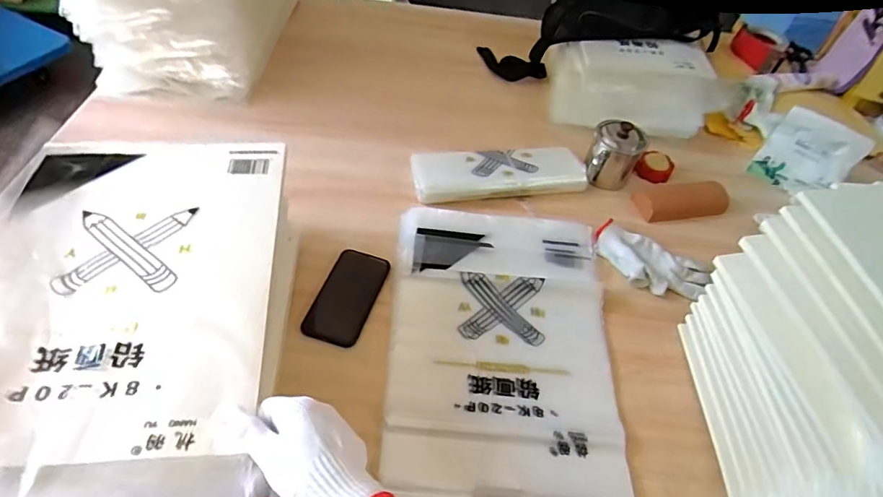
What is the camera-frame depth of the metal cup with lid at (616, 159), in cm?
87.3
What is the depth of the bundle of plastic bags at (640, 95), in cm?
96.3
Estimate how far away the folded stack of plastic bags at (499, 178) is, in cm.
85.5
